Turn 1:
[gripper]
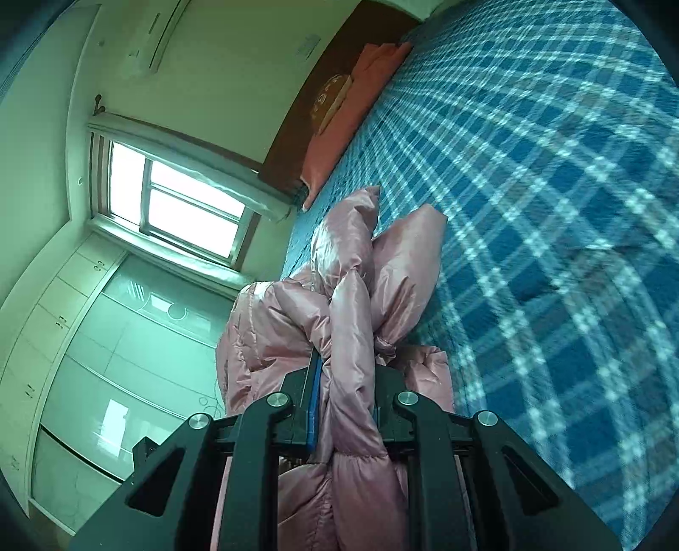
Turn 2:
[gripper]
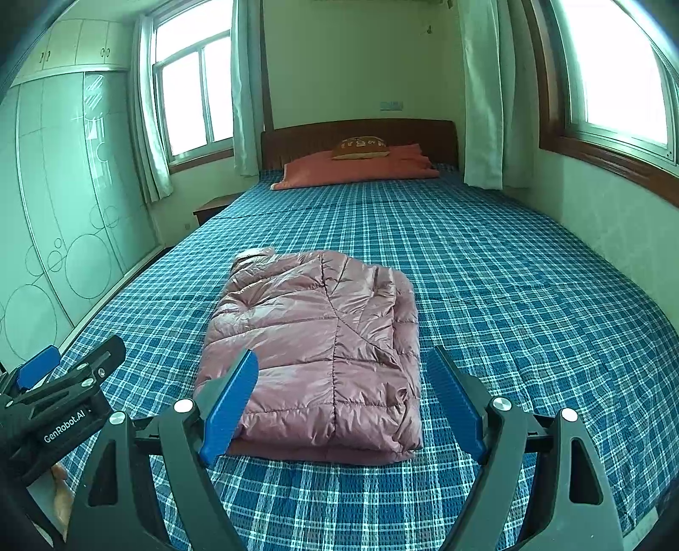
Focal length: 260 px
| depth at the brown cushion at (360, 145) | 146.0 cm |
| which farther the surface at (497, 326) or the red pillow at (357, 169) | the red pillow at (357, 169) |
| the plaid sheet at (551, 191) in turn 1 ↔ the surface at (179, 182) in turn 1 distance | 241.3 cm |
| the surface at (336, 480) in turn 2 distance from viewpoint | 20.2 cm |
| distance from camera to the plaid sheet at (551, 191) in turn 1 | 10.9 cm |
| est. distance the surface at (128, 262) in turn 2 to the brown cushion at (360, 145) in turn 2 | 214.4 cm |
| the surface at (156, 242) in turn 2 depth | 212.6 cm |
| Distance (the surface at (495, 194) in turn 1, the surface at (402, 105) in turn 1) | 45.9 cm |
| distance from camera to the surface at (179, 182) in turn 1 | 179.1 cm |
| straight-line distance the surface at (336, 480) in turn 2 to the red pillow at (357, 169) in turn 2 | 149.9 cm |
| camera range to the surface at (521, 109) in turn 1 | 14.2 cm |
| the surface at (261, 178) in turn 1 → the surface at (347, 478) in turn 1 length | 186.0 cm |
